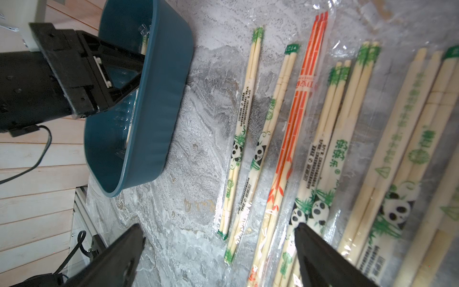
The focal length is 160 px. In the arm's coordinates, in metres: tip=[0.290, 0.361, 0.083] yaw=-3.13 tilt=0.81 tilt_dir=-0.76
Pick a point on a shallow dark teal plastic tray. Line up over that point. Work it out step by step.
Shallow dark teal plastic tray: pixel (155, 134)
Going straight down, the gripper lands at: (264, 205)
Gap right in the image: about -0.123 m
Gap up in the image: about 0.065 m
Image right, in the arm's axes = (cos(yaw), sin(yaw)) = (cos(-3.13), sin(-3.13)) = (-1.000, -0.012)
Image up, in the arm's axes = (-sin(yaw), cos(yaw)) = (0.012, -1.000)
Move = gap right * image right + gap up * image up = -0.123 * (-1.000, -0.012) + 0.065 * (0.012, -1.000) = (0.124, -0.064) m
Goal = tip + move = (0.290, 0.361) + (0.124, -0.064) = (0.414, 0.297) m
Distance to move = sqrt(0.124^2 + (-0.064)^2) = 0.140 m
Lined up before the move (within 0.02 m)? 0.140 >= 0.02, so no
